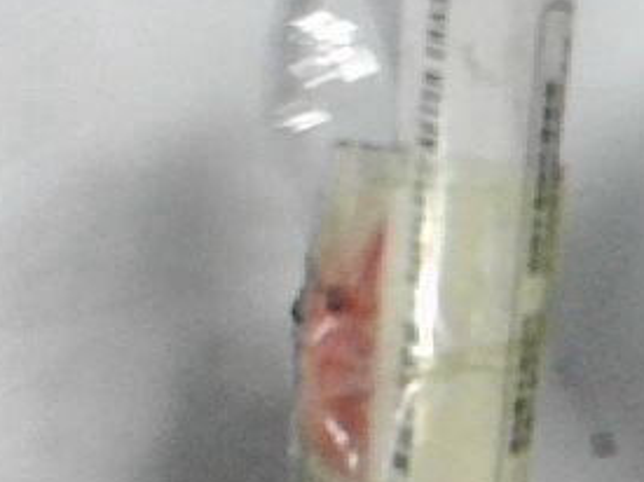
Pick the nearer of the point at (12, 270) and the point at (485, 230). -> The point at (485, 230).
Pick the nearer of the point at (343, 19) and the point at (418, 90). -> The point at (418, 90).
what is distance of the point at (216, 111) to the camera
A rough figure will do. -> 6 inches.
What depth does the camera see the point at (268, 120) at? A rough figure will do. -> 6 inches.
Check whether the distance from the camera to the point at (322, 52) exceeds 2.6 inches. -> Yes.
